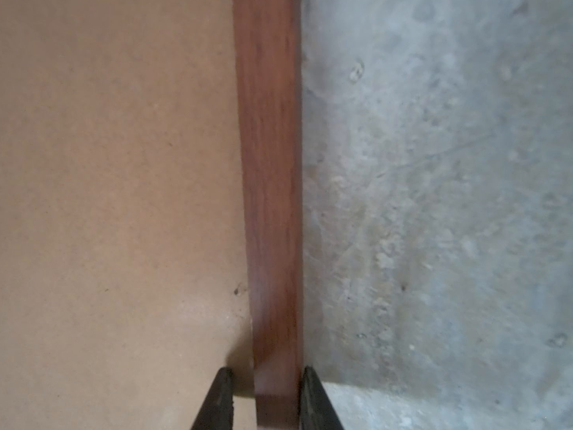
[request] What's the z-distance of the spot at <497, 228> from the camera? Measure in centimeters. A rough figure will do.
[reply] 8 centimeters.
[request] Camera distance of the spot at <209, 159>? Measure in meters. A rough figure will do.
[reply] 0.09 meters.
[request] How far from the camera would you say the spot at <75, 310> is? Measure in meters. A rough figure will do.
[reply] 0.10 meters.
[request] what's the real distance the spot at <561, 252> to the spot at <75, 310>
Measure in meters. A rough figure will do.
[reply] 0.17 meters.
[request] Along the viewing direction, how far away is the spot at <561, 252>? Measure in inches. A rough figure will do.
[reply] 3 inches.
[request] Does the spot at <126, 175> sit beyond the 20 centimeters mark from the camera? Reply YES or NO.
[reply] NO.
